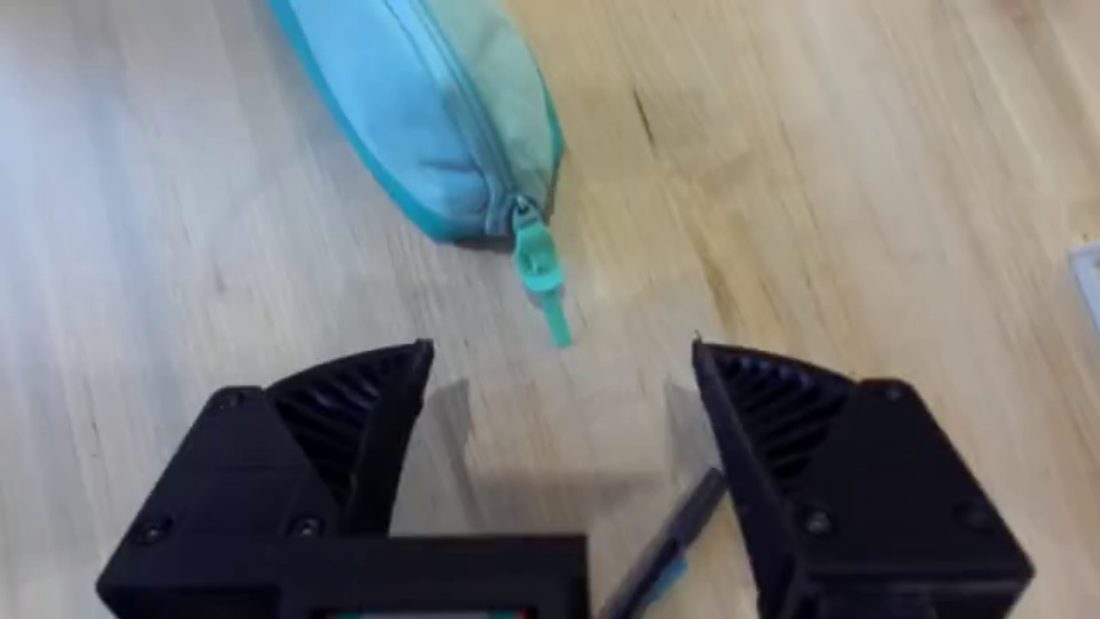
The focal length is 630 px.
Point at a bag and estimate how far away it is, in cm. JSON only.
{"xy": [421, 67], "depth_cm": 20.8}
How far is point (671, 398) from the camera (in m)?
0.285
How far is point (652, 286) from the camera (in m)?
0.293
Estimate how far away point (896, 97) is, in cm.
32.0
